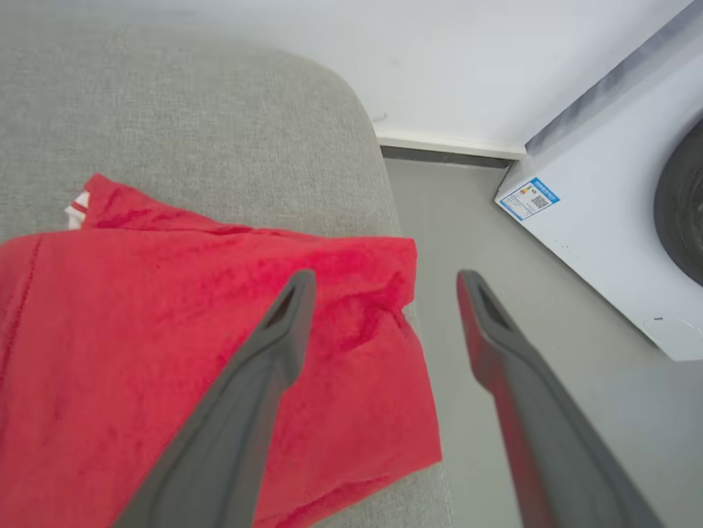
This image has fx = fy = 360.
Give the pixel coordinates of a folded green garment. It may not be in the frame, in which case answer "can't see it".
can't see it
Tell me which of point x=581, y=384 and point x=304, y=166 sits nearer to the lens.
point x=304, y=166
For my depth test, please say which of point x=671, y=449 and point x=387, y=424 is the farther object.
point x=671, y=449
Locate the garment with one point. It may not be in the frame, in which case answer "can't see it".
x=135, y=353
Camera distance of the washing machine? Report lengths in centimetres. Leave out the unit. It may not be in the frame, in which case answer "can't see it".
79.7
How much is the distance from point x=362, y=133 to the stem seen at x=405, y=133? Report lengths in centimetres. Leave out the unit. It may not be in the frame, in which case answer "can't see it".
can't see it
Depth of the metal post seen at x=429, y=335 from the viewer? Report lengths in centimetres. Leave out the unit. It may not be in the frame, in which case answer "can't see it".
can't see it
